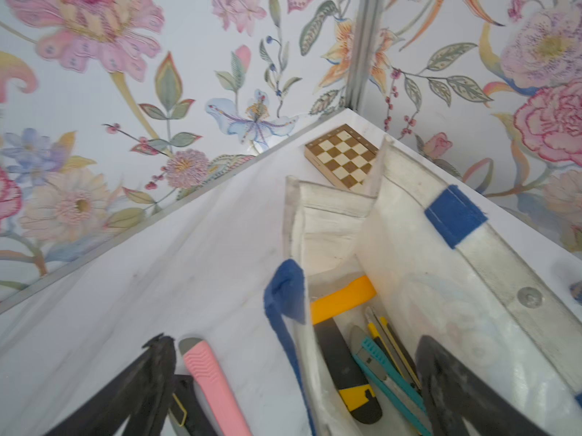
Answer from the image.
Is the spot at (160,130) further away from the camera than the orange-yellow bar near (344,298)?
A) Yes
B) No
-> A
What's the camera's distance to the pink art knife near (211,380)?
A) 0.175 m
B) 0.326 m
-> B
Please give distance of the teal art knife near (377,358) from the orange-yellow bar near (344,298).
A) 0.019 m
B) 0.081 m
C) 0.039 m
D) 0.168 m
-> B
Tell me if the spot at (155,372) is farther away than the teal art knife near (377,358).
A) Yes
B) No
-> B
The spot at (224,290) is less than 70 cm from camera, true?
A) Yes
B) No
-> A
